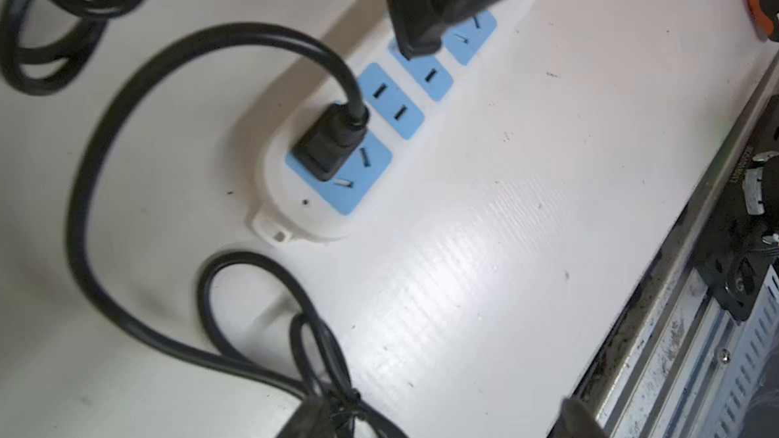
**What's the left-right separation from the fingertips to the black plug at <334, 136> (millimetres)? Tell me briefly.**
Should be 41 mm left.

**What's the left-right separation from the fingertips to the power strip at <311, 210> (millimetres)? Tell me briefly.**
Should be 51 mm left.

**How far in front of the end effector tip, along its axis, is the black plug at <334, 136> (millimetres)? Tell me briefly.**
Around 93 mm to go.

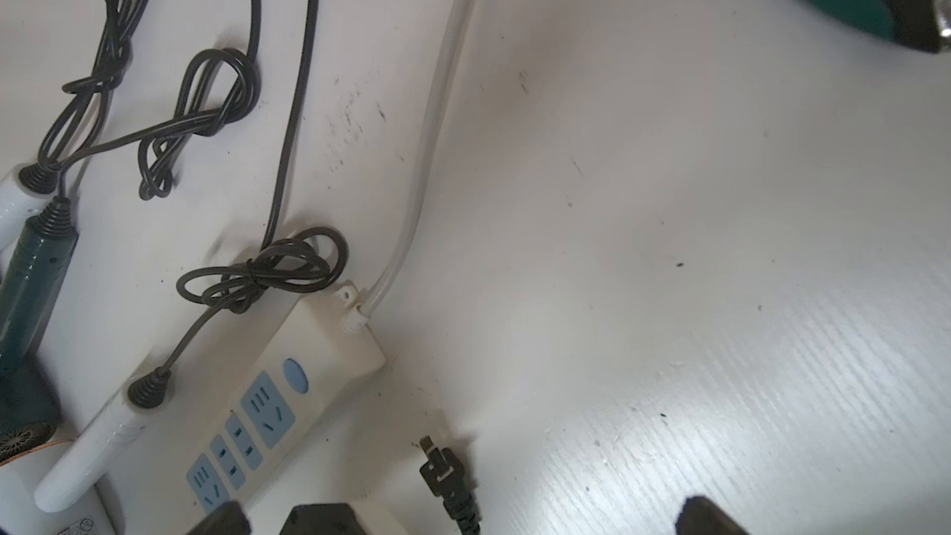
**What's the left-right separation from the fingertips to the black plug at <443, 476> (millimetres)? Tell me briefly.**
Should be 7 mm left.

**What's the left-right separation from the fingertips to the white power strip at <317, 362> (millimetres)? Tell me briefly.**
Should be 75 mm left.

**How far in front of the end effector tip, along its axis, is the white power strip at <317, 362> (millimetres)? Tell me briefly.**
Around 128 mm to go.

